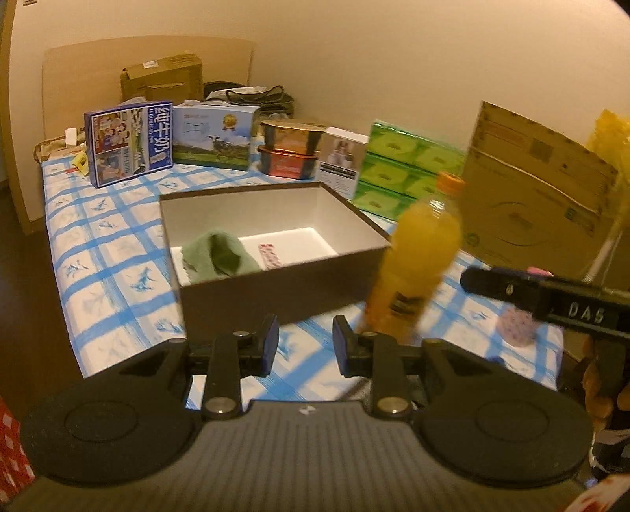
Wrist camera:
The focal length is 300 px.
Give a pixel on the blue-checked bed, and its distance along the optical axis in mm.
x=118, y=276, 440 millimeters
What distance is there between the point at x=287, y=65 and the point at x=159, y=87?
About 784 millimeters
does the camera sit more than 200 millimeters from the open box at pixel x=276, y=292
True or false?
True
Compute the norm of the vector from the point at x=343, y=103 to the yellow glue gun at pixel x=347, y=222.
No yellow glue gun visible
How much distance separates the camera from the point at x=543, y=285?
About 112 millimeters
